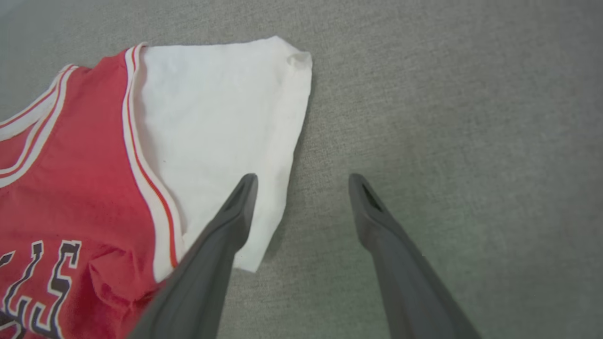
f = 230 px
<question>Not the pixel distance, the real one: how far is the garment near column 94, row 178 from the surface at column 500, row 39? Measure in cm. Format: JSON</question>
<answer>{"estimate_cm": 26.5}</answer>
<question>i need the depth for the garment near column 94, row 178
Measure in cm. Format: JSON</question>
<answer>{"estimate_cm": 14.9}</answer>
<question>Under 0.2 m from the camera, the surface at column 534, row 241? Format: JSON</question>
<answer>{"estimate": true}</answer>
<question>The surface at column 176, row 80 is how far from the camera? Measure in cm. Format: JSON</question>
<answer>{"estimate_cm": 15.3}</answer>
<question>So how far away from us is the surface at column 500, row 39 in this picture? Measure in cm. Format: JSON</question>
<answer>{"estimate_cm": 12.4}</answer>
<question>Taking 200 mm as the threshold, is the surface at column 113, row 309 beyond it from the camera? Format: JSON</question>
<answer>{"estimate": false}</answer>
